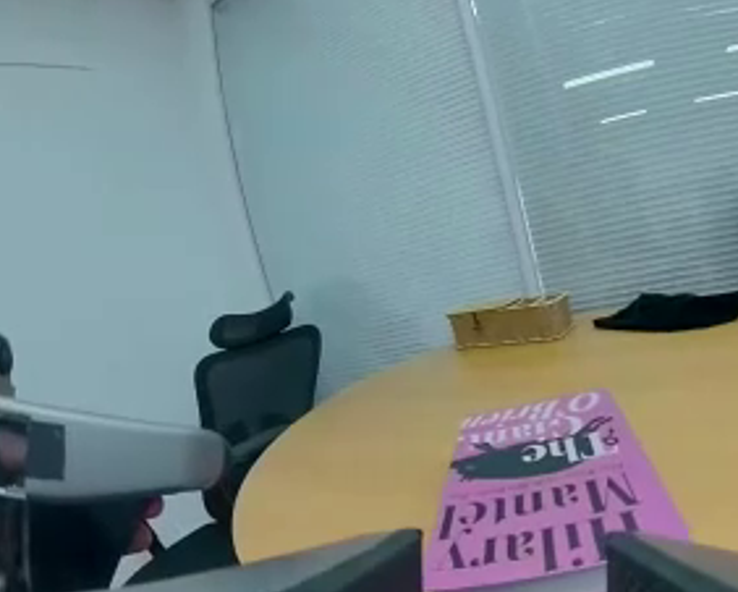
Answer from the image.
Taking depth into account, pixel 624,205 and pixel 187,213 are 58.6 inches apart.
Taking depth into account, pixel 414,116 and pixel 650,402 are 41.6 inches apart.
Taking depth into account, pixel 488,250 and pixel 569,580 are 40.4 inches apart.
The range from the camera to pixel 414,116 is 46.1 inches.
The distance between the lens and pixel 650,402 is 15.4 inches.
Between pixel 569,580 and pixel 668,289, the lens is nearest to pixel 569,580.
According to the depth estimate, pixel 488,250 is 43.9 inches from the camera.
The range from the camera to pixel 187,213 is 60.9 inches.
